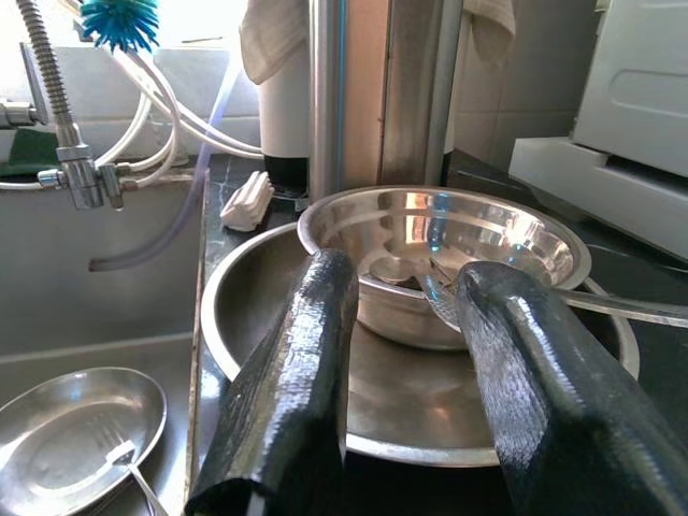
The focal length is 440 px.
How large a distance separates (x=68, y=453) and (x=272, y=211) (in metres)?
0.318

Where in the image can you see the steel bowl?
[447,253]

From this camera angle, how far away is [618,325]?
0.195 m

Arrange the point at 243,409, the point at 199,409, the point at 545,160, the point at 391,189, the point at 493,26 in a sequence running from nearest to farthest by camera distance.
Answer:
the point at 243,409 < the point at 199,409 < the point at 391,189 < the point at 493,26 < the point at 545,160

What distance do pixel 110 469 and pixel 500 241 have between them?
0.407 m

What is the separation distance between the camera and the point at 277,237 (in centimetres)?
26.1

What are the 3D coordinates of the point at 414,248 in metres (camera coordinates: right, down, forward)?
(0.042, -0.002, 0.268)

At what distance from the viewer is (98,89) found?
18.14 inches

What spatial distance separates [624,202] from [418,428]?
0.368 meters

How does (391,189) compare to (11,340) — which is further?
(11,340)

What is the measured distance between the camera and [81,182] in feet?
1.178

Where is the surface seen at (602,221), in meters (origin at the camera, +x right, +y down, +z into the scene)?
(0.256, -0.030, 0.429)

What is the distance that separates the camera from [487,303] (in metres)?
0.078

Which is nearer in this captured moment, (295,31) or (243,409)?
(243,409)

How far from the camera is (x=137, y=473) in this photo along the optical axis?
39.5 cm

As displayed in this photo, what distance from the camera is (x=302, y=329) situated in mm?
65

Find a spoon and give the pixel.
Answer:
(441, 297)

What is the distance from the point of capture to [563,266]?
0.695ft

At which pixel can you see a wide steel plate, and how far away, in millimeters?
(246, 312), 221 millimeters

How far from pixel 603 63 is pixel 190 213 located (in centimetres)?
46.8
